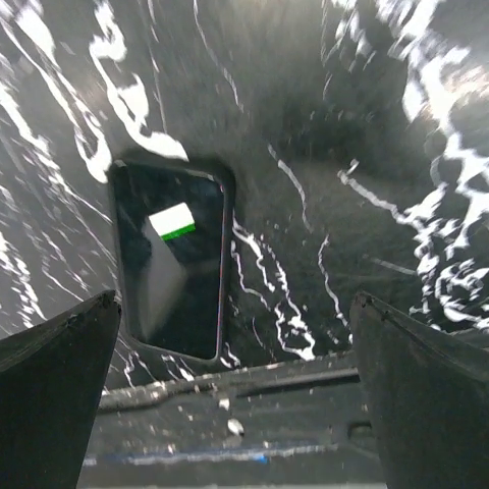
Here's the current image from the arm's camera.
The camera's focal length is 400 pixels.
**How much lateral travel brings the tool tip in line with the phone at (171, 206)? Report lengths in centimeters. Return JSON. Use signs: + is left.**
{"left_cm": 3.6}

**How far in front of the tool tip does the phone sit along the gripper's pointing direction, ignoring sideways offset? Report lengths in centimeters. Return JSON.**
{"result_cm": 8.5}

